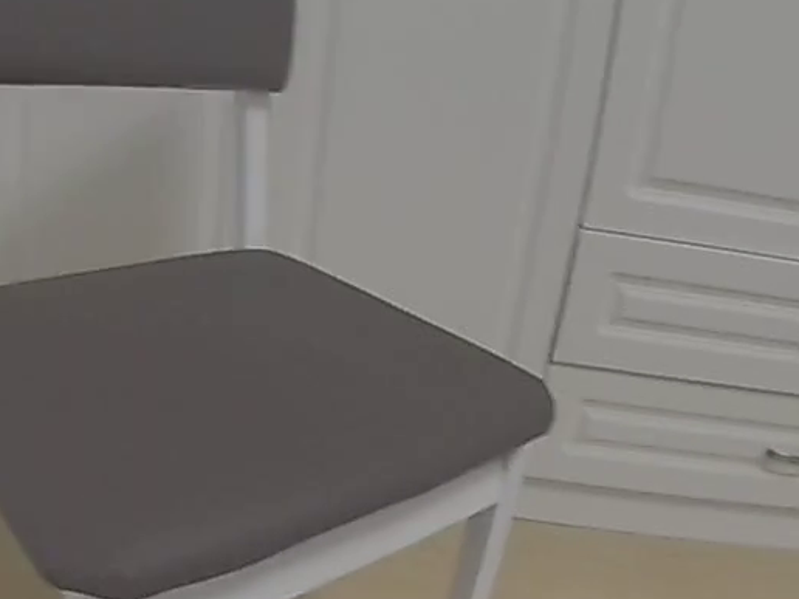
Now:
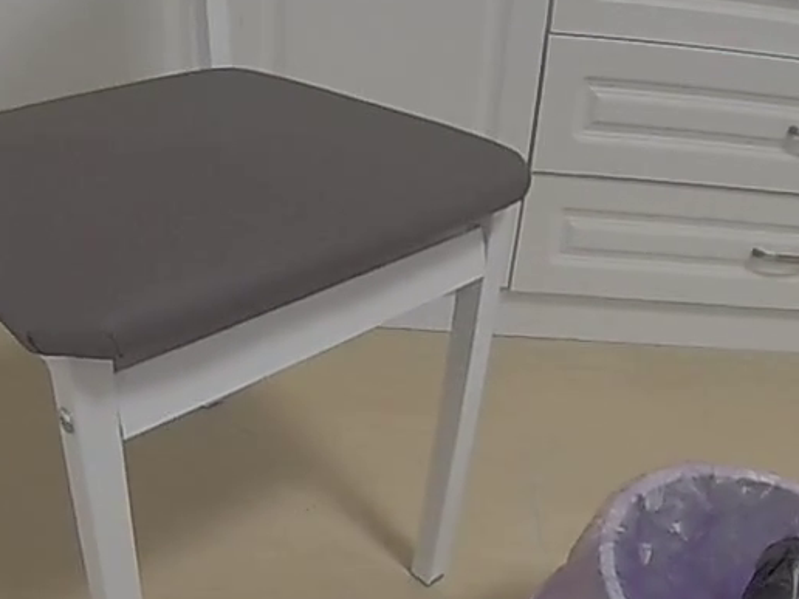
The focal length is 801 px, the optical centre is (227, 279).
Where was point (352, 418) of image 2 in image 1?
[353, 592]
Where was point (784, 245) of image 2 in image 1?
[798, 446]
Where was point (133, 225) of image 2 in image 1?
[158, 446]
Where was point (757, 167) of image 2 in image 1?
[778, 369]
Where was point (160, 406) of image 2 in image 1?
out of view
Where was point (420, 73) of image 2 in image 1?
[450, 258]
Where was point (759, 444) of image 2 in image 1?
out of view
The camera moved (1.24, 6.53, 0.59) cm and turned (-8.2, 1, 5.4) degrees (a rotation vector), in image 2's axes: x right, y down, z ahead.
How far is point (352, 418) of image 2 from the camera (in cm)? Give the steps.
Same point in image 1: (353, 592)
Lens distortion: too large to triangulate
Estimated depth ≈ 99.2 cm
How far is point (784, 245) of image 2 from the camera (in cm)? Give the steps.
Same point in image 1: (798, 446)
Lens distortion: too large to triangulate
Estimated depth ≈ 98.9 cm
